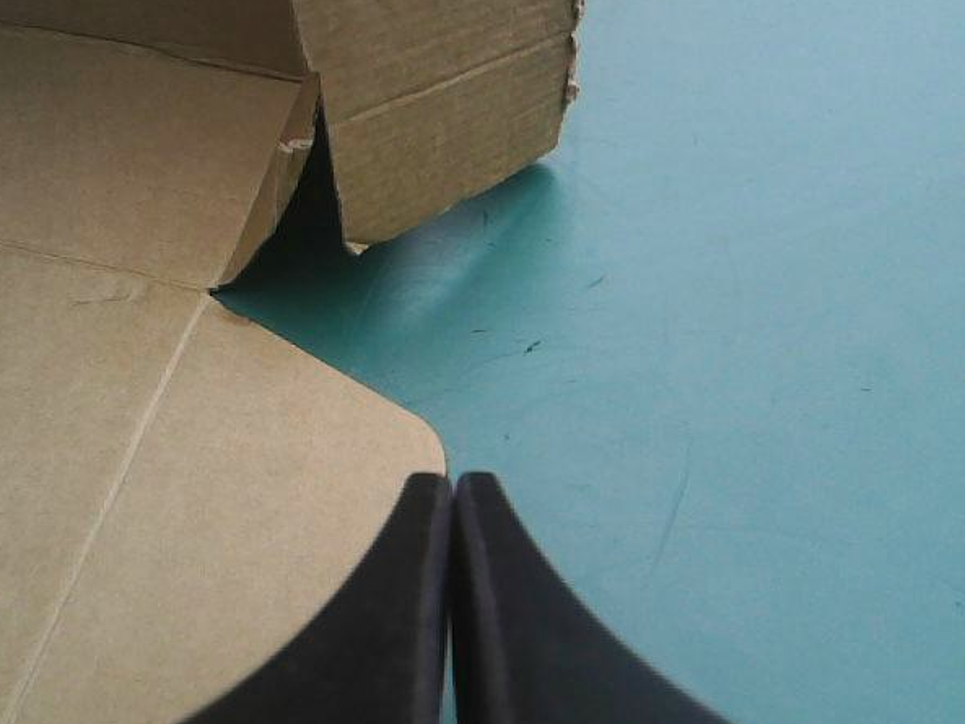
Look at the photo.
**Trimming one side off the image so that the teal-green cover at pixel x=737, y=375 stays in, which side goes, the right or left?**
left

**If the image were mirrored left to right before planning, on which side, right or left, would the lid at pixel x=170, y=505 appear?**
right

